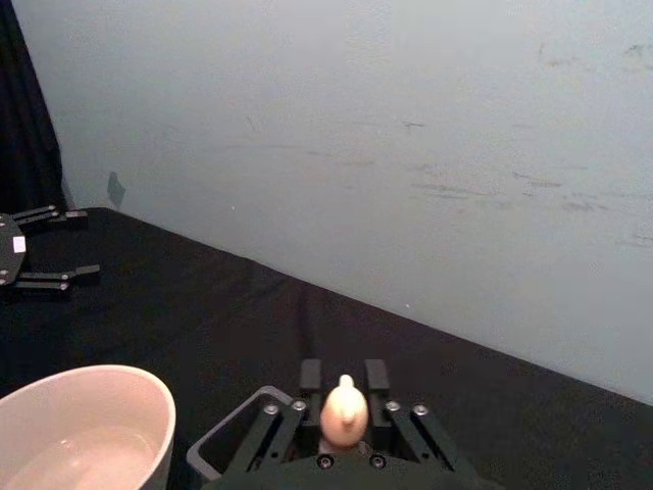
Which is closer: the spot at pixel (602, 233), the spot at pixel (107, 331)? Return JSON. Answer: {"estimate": "spot at pixel (602, 233)"}
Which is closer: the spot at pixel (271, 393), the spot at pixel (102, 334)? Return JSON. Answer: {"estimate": "spot at pixel (271, 393)"}
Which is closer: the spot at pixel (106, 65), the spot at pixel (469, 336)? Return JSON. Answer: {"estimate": "spot at pixel (469, 336)"}
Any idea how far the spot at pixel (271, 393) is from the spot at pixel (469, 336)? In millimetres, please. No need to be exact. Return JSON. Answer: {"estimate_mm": 311}
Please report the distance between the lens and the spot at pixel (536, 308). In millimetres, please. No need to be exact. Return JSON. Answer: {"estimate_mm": 390}
